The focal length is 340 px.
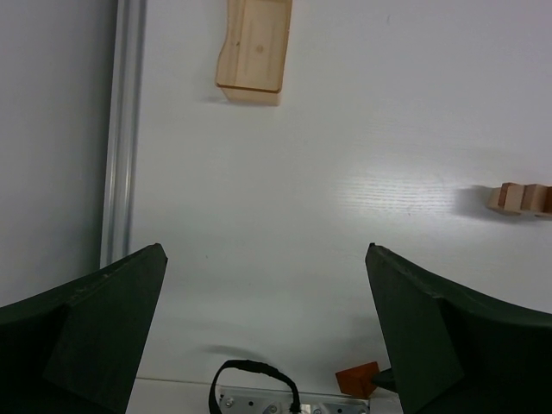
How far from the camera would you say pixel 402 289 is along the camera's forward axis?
10.4 cm

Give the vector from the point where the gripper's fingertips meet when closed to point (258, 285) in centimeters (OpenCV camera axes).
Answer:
(-2.2, 8.9, 31.4)

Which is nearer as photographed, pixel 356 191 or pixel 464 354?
pixel 464 354

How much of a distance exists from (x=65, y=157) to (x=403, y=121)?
1.580ft

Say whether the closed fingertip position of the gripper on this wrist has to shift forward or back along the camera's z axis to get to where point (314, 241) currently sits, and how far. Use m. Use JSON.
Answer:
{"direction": "forward", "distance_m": 0.312}

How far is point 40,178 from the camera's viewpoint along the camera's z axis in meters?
0.45

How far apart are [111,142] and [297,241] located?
0.975ft

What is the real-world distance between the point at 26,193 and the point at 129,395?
42.0 centimetres

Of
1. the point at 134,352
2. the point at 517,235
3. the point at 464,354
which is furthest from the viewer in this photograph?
the point at 517,235

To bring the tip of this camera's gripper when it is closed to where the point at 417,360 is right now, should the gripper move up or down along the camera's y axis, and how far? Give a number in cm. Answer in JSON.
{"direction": "down", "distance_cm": 2.4}

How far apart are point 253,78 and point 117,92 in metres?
0.20

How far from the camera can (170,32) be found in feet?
1.54

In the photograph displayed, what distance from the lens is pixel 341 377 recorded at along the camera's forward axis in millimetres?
452

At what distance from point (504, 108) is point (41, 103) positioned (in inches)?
24.21

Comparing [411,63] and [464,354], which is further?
[411,63]

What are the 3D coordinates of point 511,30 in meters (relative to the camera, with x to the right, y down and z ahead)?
(0.315, -0.240, 0.455)

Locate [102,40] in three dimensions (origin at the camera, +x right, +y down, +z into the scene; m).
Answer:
(-0.278, -0.262, 0.525)

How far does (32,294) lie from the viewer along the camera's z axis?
1.469ft

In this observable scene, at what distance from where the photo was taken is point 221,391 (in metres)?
0.46

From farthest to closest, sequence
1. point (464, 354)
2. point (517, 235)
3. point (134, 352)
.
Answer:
point (517, 235) > point (134, 352) > point (464, 354)

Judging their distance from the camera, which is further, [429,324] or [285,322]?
[285,322]

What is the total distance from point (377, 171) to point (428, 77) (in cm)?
14.6

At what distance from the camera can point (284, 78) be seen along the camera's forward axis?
0.46m

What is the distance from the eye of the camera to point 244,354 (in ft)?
1.52

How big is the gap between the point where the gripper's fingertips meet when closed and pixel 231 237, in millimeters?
322

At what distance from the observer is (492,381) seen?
6.4 cm

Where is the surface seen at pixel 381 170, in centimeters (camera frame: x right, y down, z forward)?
(13.9, -5.0, 45.9)
